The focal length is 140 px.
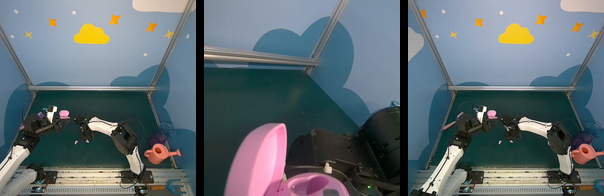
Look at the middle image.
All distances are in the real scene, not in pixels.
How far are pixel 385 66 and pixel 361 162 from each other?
0.655 metres

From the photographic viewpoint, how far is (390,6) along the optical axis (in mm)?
632

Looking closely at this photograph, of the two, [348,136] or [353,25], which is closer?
[348,136]

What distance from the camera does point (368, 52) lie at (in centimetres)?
70.8

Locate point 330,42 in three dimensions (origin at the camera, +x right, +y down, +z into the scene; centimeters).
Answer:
(16.7, -29.4, 82.8)

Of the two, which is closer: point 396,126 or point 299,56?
point 396,126

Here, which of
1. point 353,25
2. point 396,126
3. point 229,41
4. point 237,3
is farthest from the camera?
point 353,25

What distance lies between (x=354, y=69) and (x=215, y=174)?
731 mm

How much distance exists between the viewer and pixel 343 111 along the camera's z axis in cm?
78.5

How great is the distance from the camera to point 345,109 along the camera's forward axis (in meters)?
0.824

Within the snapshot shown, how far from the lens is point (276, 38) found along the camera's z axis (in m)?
0.653

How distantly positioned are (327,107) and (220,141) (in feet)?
1.655

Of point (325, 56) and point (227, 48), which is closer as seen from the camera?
point (227, 48)

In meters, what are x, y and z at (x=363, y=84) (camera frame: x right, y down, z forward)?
(0.337, -0.065, 0.740)

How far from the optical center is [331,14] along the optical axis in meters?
0.770

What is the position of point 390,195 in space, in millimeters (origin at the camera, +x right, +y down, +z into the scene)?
(97, 100, 137)

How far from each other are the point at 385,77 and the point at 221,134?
0.718 meters

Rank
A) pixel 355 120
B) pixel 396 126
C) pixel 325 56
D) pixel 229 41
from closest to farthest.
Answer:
pixel 396 126 < pixel 229 41 < pixel 355 120 < pixel 325 56

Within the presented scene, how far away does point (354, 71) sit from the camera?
2.508 ft

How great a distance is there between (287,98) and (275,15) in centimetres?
30.9

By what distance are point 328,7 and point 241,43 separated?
0.459 meters

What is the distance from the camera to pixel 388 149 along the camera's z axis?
0.147 m

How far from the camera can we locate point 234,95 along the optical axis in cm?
48.5
